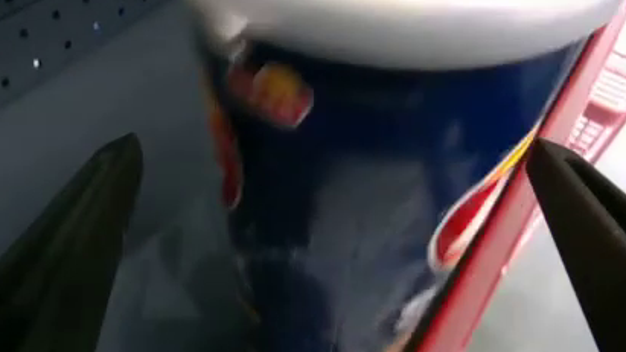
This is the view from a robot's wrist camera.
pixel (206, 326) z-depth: 24.2 cm
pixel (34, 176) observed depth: 29.4 cm
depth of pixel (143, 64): 36.4 cm
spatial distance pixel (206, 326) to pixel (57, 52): 23.0 cm
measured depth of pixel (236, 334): 24.1 cm
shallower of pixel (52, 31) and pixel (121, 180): pixel (121, 180)
